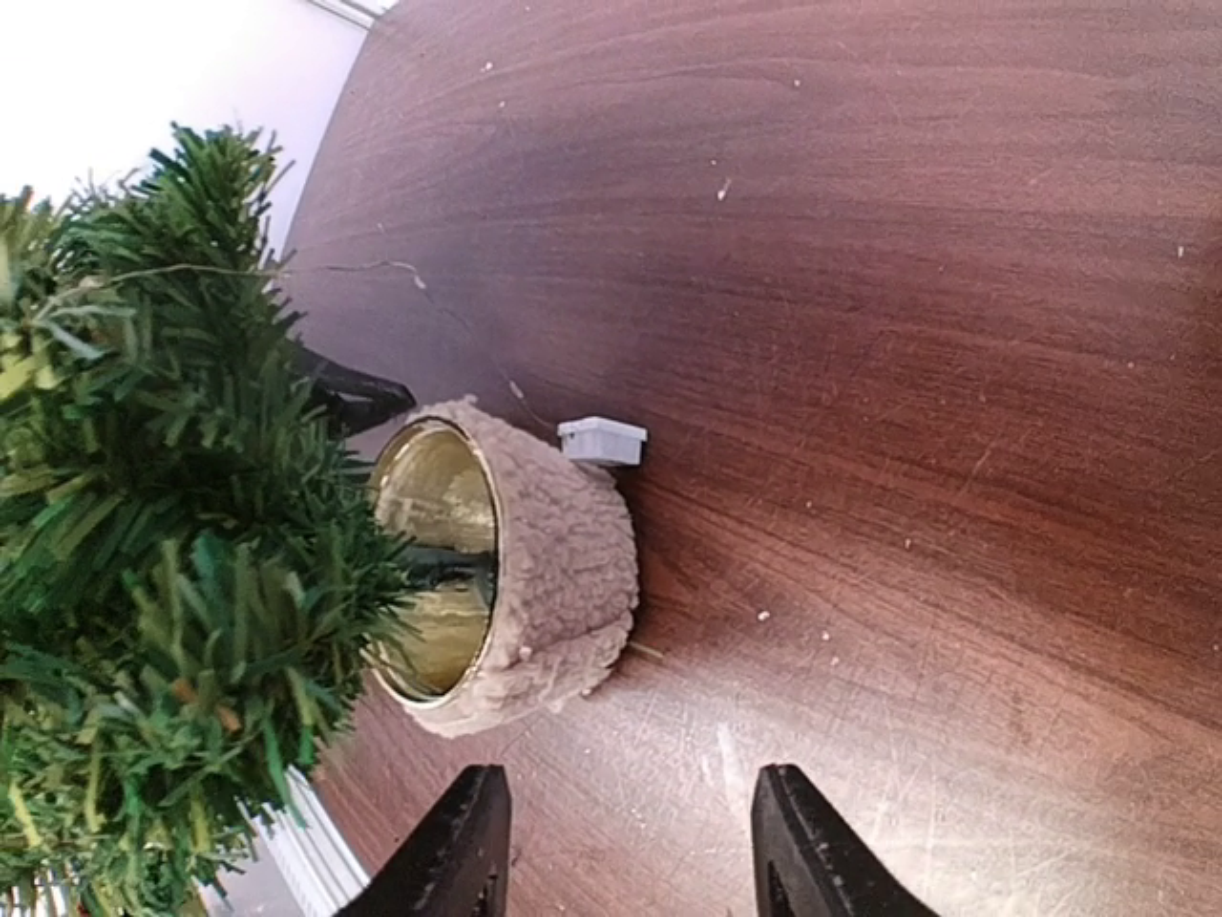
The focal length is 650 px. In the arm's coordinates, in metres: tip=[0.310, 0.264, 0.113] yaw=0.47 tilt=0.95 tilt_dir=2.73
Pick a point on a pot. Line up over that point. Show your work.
Pot: at (562, 650)
Where the gripper would land: (871, 713)
Gap right in the image ~ -0.081 m
Gap up in the image ~ 0.021 m
Image right, in the arm's axes = (cos(yaw), sin(yaw)) = (cos(0.47), sin(0.47)) = (0.892, 0.453)
Image up, in the arm's axes = (-sin(yaw), cos(yaw)) = (-0.453, 0.892)
Move = gap right * image right + gap up * image up = -0.081 * (0.892, 0.453) + 0.021 * (-0.453, 0.892) = (-0.082, -0.018) m
Goal = tip + move = (0.310, 0.264) + (-0.082, -0.018) = (0.228, 0.246) m
Length of the move = sqrt((-0.082)**2 + (-0.018)**2) = 0.084 m
Already lined up (within 0.02 m)? 0.084 >= 0.02, so no
